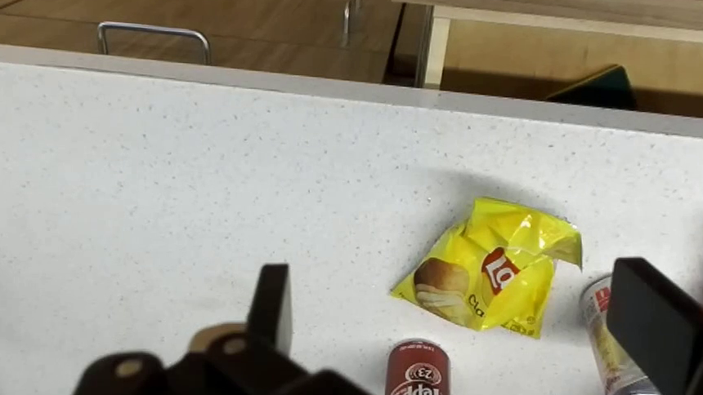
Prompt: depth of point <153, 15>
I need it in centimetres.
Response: Somewhere near 67.0 cm.

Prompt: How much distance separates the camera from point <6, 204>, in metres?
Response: I'd estimate 0.523 m.

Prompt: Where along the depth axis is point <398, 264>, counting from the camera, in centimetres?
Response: 49.6 cm.

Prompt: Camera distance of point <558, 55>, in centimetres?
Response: Depth: 54.1 cm.

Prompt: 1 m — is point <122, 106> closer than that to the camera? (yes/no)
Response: Yes.

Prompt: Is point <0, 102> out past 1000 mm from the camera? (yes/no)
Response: No.

